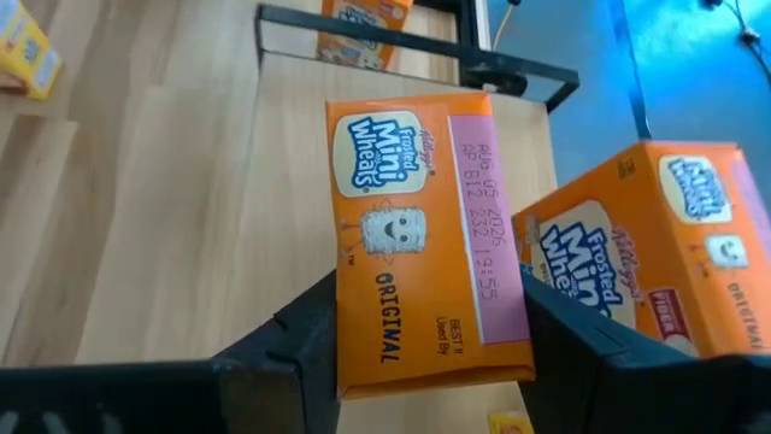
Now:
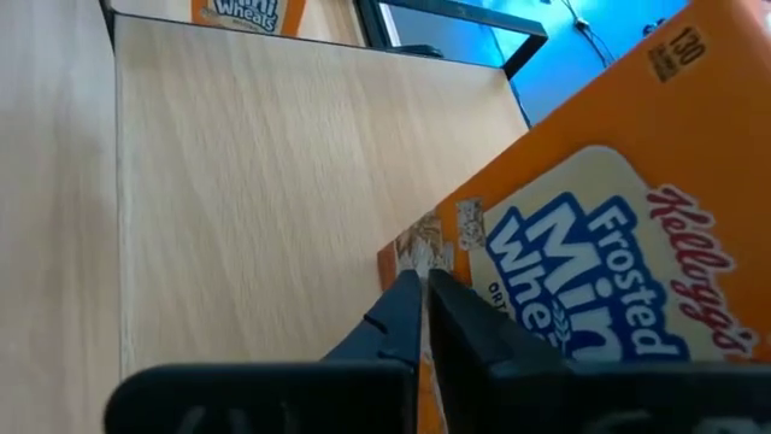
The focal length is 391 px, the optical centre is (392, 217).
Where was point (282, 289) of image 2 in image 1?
[333, 245]
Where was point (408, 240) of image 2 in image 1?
moved
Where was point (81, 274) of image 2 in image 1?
[222, 214]
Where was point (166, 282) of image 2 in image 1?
[270, 225]
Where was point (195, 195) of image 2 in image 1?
[295, 178]
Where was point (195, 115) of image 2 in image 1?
[304, 127]
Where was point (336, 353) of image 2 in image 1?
on the gripper
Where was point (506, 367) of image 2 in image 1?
on the gripper
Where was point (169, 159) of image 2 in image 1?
[284, 153]
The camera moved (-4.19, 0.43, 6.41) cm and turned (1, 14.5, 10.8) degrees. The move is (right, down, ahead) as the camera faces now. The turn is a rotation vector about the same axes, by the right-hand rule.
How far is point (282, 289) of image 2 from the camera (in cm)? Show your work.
Match in image 1: (333, 245)
Lens distortion: small
With the camera's turn undone = (333, 245) rotated by (-1, -14.5, -10.8) degrees = (234, 275)
Disparity in x = 234 − 282 = -48 px
Pixels from centre = 234 − 392 = -158 px
Depth = (focal length × move right − pixels from centre × move ahead) ÷ disparity = (391 × (-4.19) − (-158) × 6.41) ÷ (-48) = (-1638.29 − (-1012.78)) ÷ (-48) = -625.51 ÷ (-48) = 13.0 cm
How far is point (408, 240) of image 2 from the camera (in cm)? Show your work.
Match in image 1: it moved, so can't triangulate
Depth ≈ 12.9 cm
